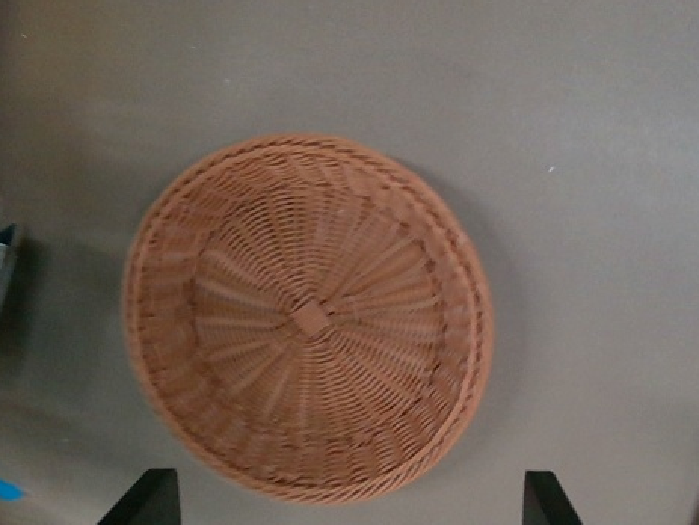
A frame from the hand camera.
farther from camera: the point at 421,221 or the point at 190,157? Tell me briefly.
The point at 190,157 is the more distant one.
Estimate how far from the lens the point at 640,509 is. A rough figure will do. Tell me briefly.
Depth: 47 cm.
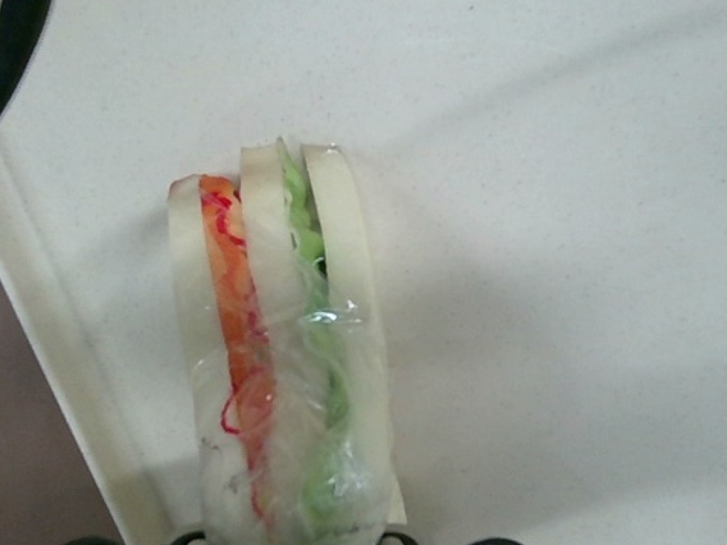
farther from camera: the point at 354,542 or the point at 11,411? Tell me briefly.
The point at 11,411 is the more distant one.
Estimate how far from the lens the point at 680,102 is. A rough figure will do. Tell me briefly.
Depth: 16 cm.
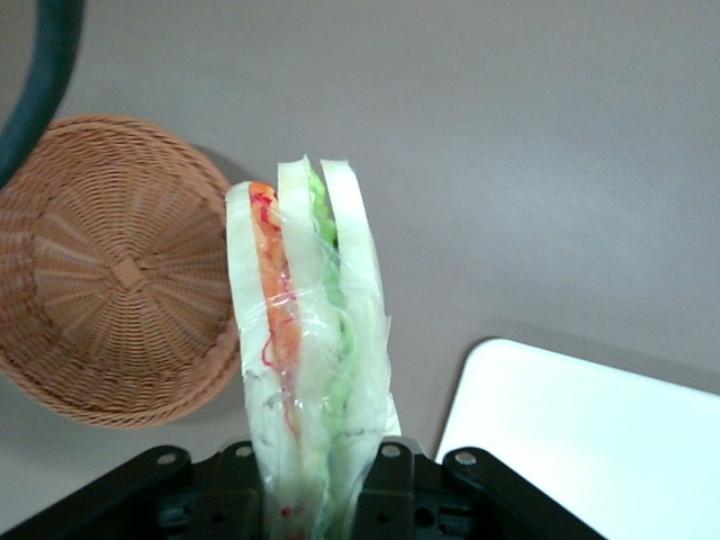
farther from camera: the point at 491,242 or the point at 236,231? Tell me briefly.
The point at 491,242 is the more distant one.
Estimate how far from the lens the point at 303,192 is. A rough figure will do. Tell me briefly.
Depth: 16 cm.
